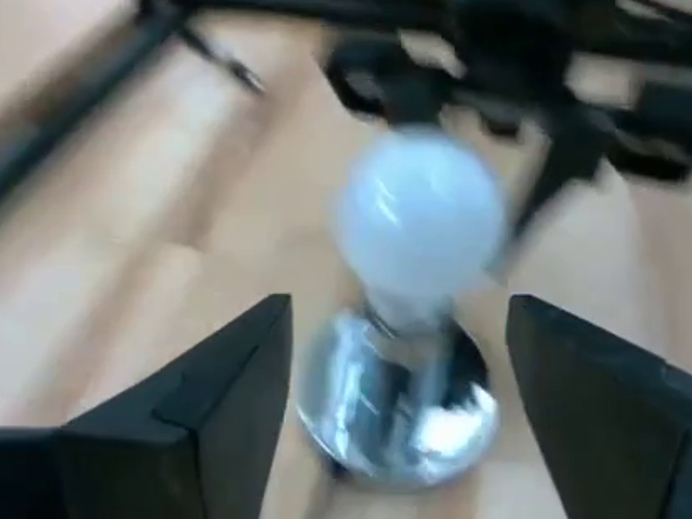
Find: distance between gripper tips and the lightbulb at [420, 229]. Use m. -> 0.061
